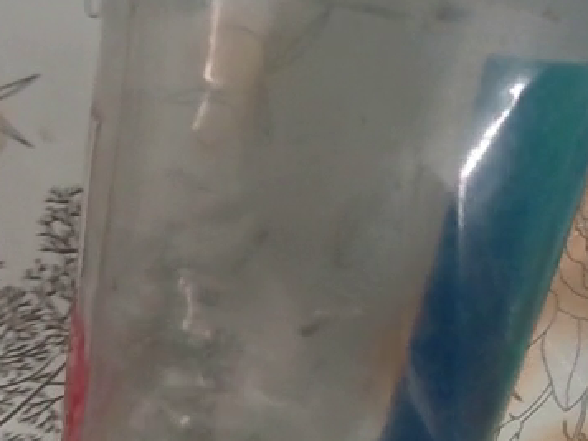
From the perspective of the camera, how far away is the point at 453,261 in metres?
0.119

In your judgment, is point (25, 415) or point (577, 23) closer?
point (577, 23)

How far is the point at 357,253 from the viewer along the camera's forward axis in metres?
0.119

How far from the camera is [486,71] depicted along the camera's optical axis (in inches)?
4.35

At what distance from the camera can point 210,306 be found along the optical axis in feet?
0.400

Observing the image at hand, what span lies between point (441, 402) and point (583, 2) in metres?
0.076

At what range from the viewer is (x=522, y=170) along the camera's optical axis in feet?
0.375

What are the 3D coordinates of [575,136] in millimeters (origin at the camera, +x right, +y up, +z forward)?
(49, 15, 113)

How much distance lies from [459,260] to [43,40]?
0.081 m

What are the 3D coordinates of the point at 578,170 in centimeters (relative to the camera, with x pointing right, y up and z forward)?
(5.1, 0.9, 11.5)

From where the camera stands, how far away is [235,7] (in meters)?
0.109

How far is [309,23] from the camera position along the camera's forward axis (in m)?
0.109

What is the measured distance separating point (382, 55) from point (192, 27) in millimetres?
32

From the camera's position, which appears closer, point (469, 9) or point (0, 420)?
point (469, 9)

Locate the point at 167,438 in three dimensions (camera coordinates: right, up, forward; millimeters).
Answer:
(-25, -44, 128)

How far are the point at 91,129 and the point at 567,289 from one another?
0.299ft

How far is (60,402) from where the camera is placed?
0.419ft

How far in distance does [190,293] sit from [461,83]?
0.061m

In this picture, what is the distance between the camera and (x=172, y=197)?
0.117 metres

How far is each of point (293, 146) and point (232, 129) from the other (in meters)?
0.011
